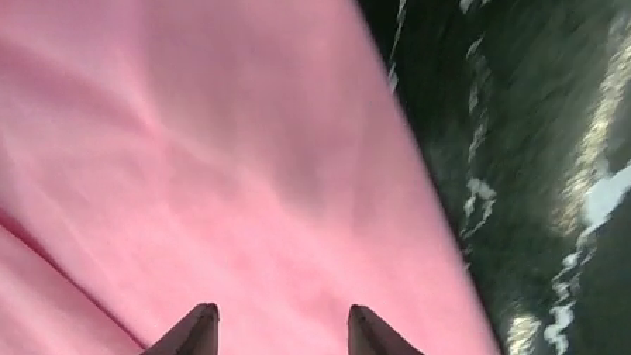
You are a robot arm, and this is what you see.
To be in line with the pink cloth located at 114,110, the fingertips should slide 5.0 centimetres to the left.
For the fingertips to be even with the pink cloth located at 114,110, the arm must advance 5.6 centimetres.
